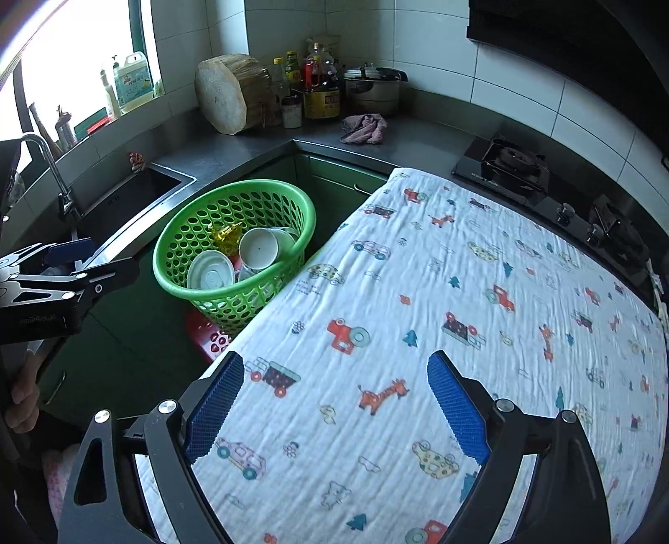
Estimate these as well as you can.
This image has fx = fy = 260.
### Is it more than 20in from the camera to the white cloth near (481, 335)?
No.

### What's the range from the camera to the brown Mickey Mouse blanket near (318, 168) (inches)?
I can't spot any brown Mickey Mouse blanket.

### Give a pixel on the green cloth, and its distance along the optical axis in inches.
This photo doesn't show any green cloth.

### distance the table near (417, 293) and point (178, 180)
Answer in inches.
25.0in.

